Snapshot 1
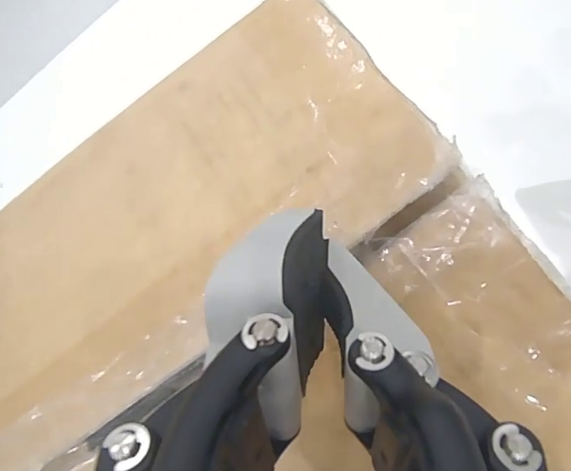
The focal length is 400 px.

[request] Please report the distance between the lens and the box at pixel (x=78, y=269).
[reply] About 0.178 m.
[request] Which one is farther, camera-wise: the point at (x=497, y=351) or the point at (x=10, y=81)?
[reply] The point at (x=10, y=81).
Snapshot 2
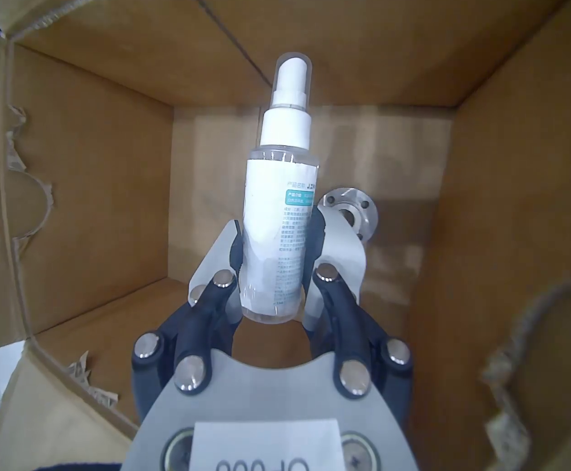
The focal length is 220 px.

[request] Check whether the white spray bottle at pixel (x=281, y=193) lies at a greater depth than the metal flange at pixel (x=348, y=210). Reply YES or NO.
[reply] NO.
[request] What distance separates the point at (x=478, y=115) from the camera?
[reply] About 0.126 m.
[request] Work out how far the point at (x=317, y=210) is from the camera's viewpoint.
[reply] About 0.111 m.
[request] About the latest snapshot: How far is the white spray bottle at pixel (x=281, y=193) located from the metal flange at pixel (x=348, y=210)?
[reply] About 0.103 m.
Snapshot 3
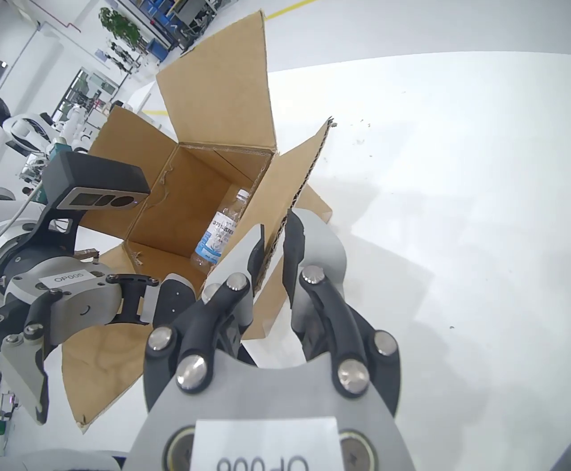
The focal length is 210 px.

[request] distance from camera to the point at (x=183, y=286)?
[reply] About 0.200 m.
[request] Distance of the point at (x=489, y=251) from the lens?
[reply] About 0.215 m.
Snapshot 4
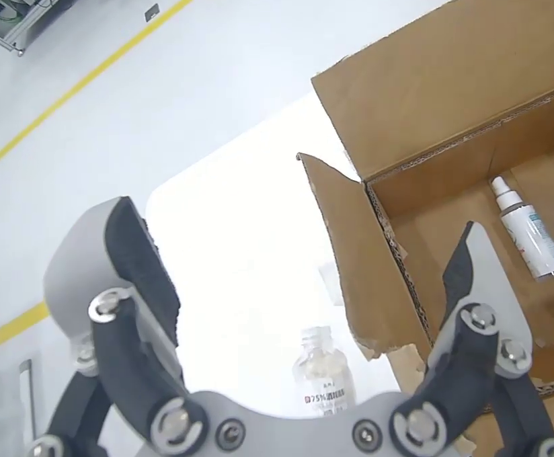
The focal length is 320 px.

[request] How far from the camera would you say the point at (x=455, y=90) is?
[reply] About 0.282 m.
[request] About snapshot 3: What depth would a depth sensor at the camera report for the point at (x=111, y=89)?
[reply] About 5.362 m.
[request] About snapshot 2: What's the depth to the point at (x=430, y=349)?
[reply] About 0.141 m.
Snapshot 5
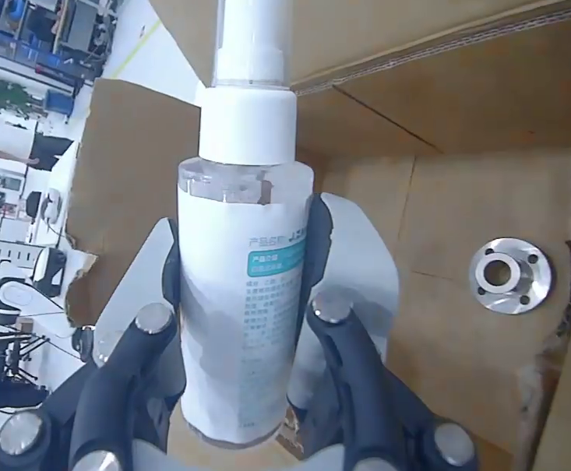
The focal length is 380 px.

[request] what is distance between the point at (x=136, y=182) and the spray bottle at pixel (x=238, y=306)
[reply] About 0.268 m.
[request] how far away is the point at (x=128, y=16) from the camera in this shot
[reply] About 4.382 m.
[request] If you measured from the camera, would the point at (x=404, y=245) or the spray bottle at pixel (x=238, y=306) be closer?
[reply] The spray bottle at pixel (x=238, y=306).
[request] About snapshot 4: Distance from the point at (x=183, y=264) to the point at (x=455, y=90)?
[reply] About 0.530 m.
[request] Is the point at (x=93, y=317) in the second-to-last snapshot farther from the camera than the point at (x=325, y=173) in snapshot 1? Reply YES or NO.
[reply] NO.
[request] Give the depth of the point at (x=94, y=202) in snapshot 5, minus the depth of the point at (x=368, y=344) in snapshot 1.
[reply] 0.232 m.
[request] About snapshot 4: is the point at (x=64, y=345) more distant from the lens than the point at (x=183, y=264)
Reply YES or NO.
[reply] YES.
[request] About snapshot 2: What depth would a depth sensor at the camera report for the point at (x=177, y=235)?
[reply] About 0.278 m.
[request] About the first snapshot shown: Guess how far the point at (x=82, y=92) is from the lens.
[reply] About 0.435 m.
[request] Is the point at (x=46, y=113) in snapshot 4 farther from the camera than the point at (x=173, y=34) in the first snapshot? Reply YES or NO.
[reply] YES.
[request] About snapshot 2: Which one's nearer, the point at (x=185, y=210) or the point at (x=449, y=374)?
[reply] The point at (x=449, y=374).
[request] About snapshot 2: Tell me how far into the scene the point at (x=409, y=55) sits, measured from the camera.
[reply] About 0.110 m.
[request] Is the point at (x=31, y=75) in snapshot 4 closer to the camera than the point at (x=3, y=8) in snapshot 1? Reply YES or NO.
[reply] NO.
